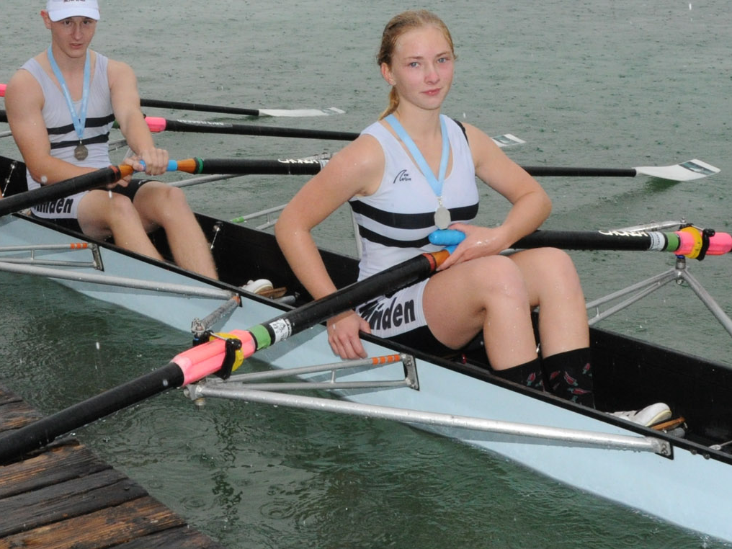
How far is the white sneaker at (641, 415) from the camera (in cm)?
380.9
